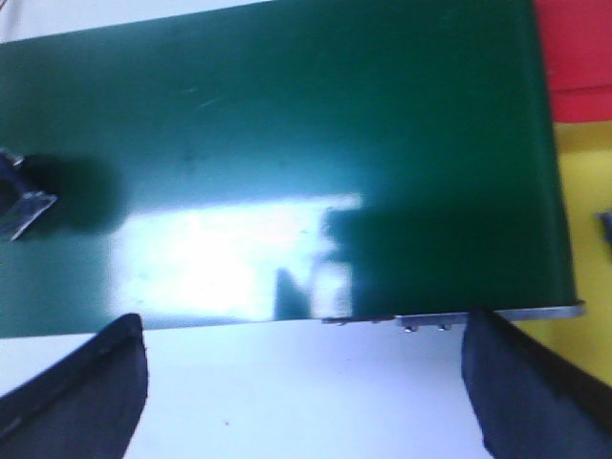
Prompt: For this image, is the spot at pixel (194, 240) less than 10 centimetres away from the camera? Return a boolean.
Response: false

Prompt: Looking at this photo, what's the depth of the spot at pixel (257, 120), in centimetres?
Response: 21.8 centimetres

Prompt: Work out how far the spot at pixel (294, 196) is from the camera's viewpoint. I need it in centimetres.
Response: 21.5 centimetres

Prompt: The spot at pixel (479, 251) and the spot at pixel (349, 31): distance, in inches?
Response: 4.5 inches

